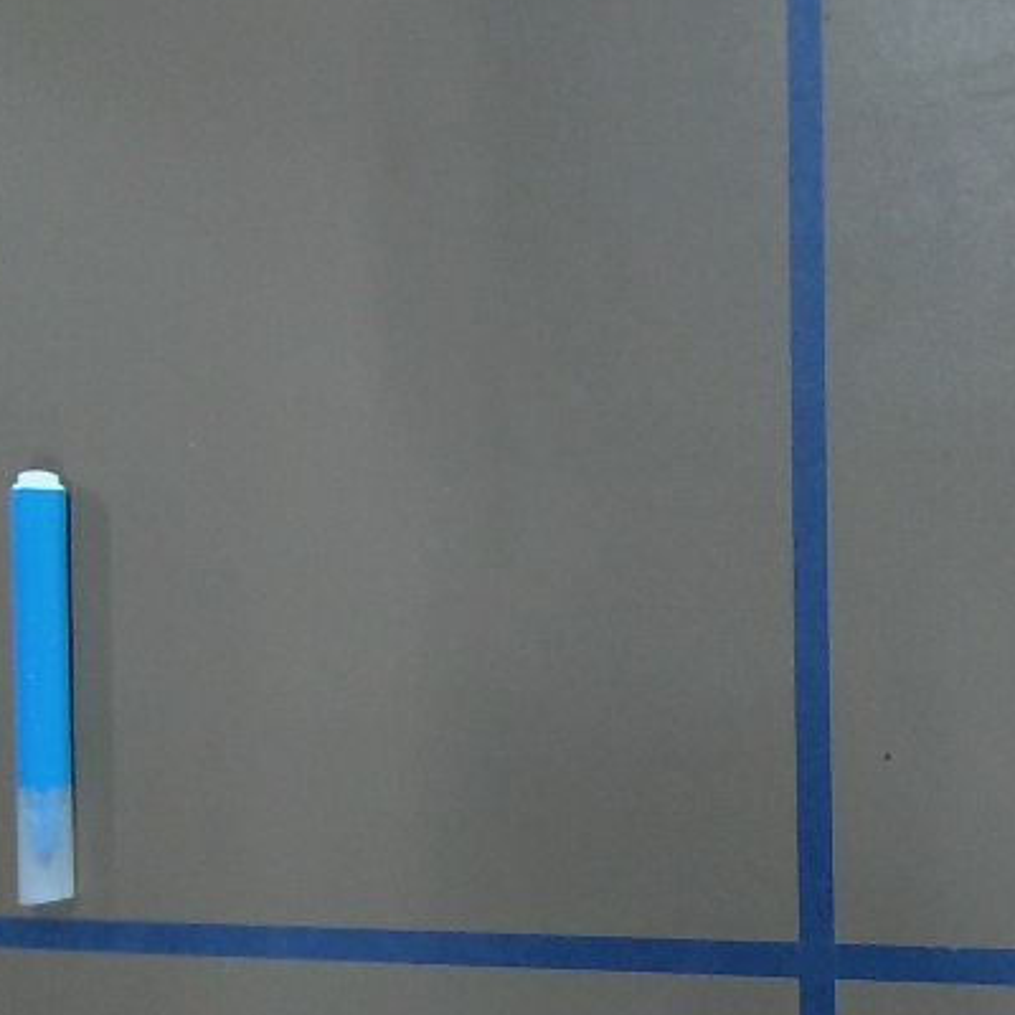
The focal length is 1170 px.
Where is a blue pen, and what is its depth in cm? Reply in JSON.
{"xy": [39, 696], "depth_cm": 36.2}
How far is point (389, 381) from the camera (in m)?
0.36
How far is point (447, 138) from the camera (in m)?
0.36
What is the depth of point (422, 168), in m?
0.36
